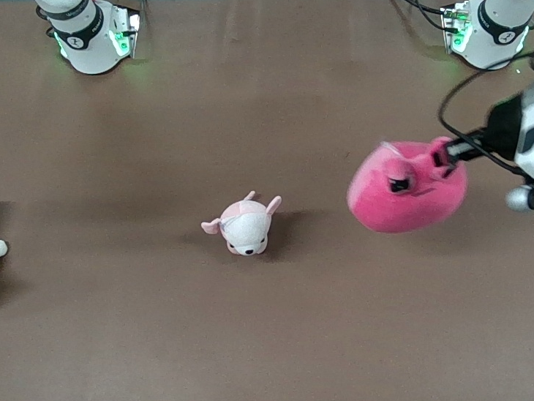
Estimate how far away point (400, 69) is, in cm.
128.2
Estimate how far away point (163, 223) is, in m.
1.142
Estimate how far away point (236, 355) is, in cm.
103.0
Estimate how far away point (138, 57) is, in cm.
131.0
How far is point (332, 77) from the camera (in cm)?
126.9
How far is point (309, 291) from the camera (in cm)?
107.9
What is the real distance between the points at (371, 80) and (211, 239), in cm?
59.6
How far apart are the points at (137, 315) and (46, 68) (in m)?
0.727
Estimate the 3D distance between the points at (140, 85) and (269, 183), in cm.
44.9
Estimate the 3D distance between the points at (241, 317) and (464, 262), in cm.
51.6
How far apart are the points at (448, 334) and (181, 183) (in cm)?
70.4
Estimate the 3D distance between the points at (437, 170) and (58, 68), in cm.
108.2
